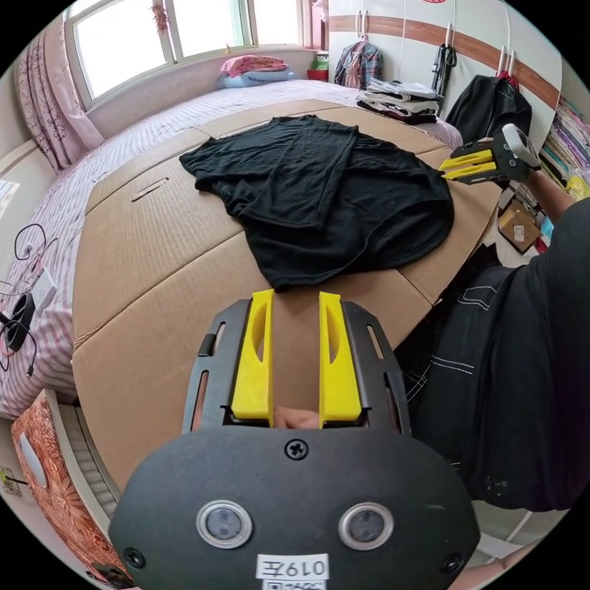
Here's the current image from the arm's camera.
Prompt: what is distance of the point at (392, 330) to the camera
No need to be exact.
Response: 25 centimetres.

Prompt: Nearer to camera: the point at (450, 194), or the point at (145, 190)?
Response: The point at (450, 194).

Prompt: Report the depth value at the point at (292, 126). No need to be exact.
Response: 55 centimetres.

